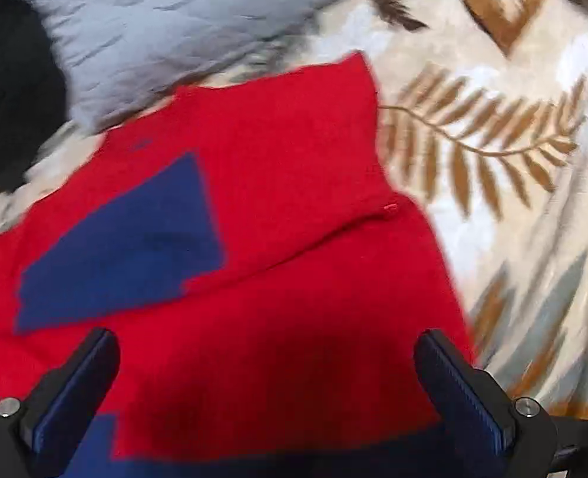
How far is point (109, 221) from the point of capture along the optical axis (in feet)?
0.908

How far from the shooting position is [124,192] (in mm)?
293

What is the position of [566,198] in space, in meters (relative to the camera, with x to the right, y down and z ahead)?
(0.145, -0.019, 0.151)

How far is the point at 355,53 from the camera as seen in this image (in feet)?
0.852

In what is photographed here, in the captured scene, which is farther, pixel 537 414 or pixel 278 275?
pixel 278 275

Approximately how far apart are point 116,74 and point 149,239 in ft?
0.732

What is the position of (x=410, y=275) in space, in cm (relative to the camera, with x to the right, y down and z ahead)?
(5.7, 1.8, 17.1)

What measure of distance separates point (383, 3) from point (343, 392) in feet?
1.134

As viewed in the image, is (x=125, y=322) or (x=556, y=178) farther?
(x=125, y=322)

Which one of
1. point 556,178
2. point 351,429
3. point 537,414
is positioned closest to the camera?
point 537,414

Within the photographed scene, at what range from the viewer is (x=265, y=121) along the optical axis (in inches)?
10.26

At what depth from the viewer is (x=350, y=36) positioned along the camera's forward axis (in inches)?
11.84

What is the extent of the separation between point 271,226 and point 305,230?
22 mm

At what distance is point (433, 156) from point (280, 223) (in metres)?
0.106

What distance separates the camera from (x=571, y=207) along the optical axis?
0.472 ft

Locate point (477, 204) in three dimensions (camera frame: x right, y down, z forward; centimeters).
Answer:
(10.4, -1.8, 18.5)

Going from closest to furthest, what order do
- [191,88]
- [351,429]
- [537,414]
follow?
[537,414] < [351,429] < [191,88]

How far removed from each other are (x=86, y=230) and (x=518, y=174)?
13.13 inches

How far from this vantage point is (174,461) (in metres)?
0.155

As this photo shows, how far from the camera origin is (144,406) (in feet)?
0.598

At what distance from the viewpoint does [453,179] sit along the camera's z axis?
0.200 metres

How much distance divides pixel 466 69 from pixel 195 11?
0.269 metres

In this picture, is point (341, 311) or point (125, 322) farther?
point (125, 322)
